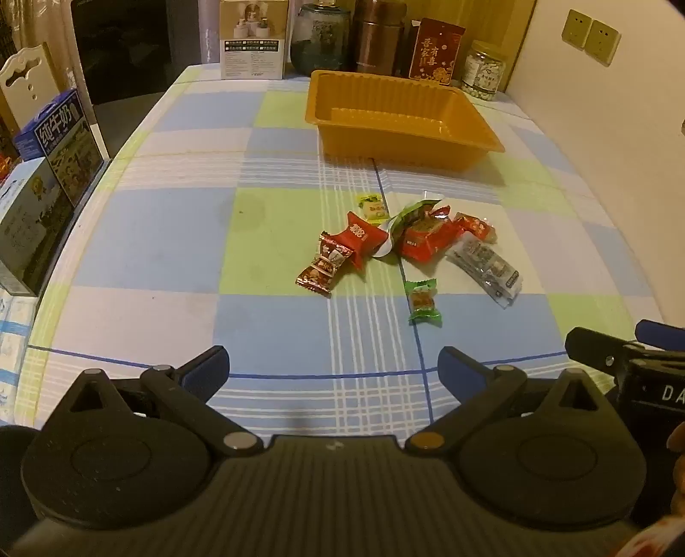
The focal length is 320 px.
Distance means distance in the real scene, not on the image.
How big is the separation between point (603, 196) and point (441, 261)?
0.46 meters

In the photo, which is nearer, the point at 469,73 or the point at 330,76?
the point at 330,76

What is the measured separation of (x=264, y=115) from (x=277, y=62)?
0.18 metres

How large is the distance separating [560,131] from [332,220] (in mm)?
618

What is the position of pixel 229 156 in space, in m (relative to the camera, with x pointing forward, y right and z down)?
(0.396, -0.141, -0.154)

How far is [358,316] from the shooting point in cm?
27.8

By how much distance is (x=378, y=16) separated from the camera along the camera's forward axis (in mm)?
492

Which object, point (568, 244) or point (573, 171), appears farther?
point (573, 171)

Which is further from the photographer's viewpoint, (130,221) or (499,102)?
(499,102)

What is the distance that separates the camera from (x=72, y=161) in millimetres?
617

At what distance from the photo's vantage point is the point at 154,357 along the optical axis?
0.755ft

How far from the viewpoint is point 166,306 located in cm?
26.0

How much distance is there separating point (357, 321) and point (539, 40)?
0.84 m

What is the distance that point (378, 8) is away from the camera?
0.48 meters

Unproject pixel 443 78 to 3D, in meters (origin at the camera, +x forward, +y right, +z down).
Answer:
(0.615, 0.254, -0.446)

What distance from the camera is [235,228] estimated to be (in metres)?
0.32

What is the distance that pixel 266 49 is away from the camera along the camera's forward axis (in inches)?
20.16

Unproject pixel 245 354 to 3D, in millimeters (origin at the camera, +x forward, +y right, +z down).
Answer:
(245, -71, 67)

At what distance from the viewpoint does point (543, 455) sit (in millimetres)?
44

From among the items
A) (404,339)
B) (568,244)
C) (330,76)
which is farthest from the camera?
(330,76)

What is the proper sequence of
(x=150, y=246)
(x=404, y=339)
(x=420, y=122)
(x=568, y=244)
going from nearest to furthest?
(x=404, y=339) < (x=150, y=246) < (x=568, y=244) < (x=420, y=122)

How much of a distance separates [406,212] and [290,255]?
123 mm

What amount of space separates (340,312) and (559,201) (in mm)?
432
